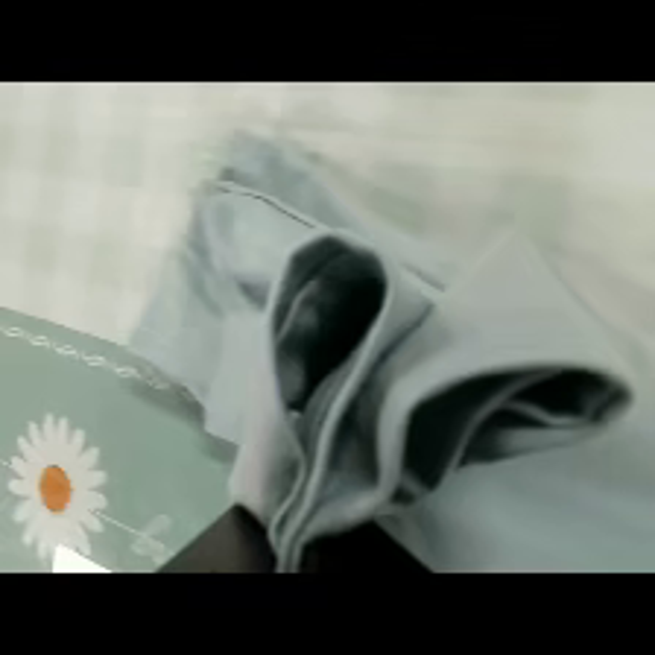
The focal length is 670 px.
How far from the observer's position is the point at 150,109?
0.508 metres

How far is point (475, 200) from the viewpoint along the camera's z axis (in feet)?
1.241

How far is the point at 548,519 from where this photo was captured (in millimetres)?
344

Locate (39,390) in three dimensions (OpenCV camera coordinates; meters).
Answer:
(-0.208, 0.021, 0.570)

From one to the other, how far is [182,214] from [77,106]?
151 millimetres

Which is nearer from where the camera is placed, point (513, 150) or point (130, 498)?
point (513, 150)

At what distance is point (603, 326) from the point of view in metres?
0.341

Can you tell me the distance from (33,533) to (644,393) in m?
0.476

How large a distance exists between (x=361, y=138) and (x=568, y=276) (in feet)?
0.503

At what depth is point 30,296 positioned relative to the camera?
1.902 feet

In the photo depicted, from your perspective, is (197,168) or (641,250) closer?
(641,250)

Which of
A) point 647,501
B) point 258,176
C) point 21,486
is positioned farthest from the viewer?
point 21,486

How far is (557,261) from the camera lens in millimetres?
355

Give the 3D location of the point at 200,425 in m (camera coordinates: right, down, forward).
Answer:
(-0.060, 0.043, 0.477)

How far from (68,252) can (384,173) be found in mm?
281

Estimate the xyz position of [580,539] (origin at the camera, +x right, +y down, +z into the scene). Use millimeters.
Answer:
(150, 88, 340)

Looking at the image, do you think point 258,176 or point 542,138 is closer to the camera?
point 542,138

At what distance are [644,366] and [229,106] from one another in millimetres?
315

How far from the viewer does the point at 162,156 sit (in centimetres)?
50.2

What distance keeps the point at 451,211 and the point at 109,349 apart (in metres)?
0.283

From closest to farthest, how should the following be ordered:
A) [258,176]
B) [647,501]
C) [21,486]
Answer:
1. [647,501]
2. [258,176]
3. [21,486]

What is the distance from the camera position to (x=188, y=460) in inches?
19.02

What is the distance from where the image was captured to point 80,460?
21.23 inches
